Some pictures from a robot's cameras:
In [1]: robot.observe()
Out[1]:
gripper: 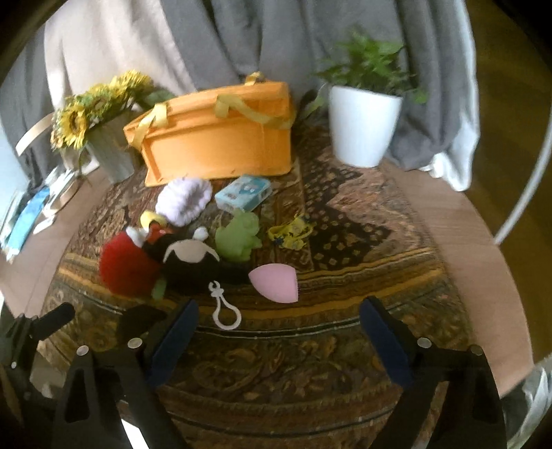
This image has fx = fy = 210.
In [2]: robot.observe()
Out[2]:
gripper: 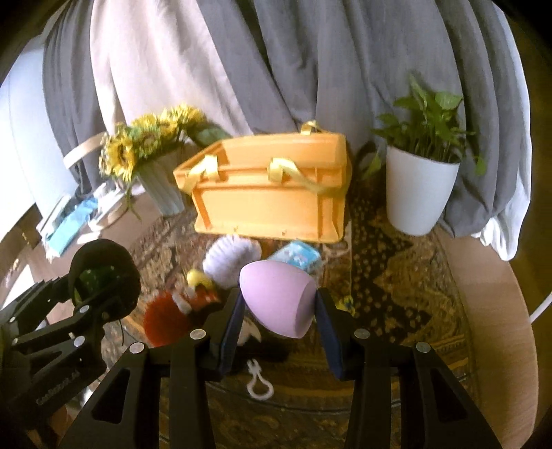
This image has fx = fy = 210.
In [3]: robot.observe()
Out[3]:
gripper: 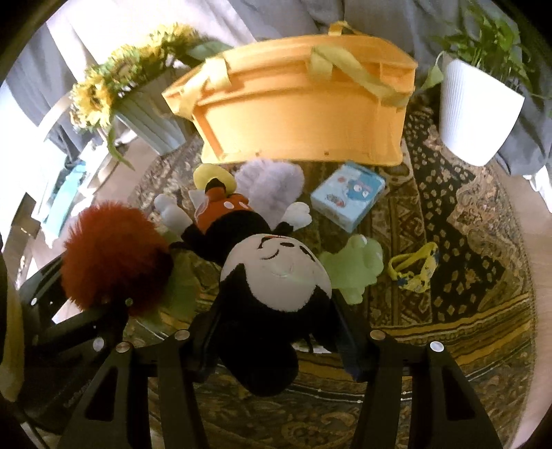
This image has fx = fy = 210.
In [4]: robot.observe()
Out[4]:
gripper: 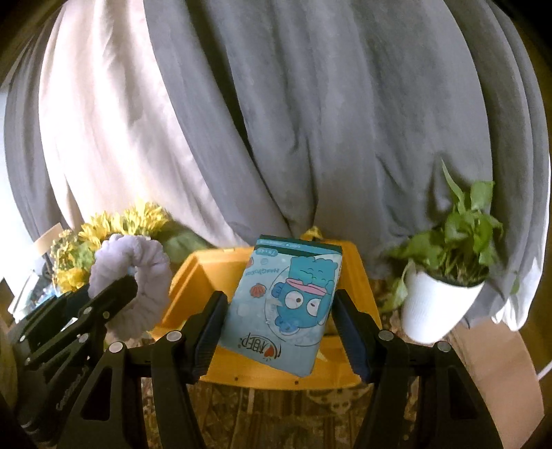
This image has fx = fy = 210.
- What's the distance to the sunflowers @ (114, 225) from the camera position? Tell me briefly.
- 29.0 cm.
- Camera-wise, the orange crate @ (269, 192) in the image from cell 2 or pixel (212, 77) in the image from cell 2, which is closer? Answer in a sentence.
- The orange crate @ (269, 192) in the image from cell 2 is closer to the camera.
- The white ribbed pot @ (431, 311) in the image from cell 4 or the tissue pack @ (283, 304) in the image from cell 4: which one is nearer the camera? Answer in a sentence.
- The tissue pack is nearer the lens.
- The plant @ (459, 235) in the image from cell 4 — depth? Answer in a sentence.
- The plant @ (459, 235) in the image from cell 4 sits about 17.8 cm away.
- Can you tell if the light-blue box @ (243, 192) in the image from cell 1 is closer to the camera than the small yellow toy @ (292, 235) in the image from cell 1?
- nope
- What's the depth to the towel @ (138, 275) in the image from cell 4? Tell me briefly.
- Roughly 12.7 cm from the viewpoint.
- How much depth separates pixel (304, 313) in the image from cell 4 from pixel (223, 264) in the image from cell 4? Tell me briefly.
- About 27.6 cm further away.
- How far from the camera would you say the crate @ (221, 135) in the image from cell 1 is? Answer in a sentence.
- It's roughly 30.2 cm from the lens.
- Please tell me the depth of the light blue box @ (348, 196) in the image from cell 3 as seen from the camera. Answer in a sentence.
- It's 19.8 cm away.
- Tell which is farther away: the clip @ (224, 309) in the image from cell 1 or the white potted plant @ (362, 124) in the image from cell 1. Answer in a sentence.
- The white potted plant lies farther out.
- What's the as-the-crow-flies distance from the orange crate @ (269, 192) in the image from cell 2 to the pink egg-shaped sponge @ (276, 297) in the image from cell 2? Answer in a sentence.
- It comes to 24.5 cm.
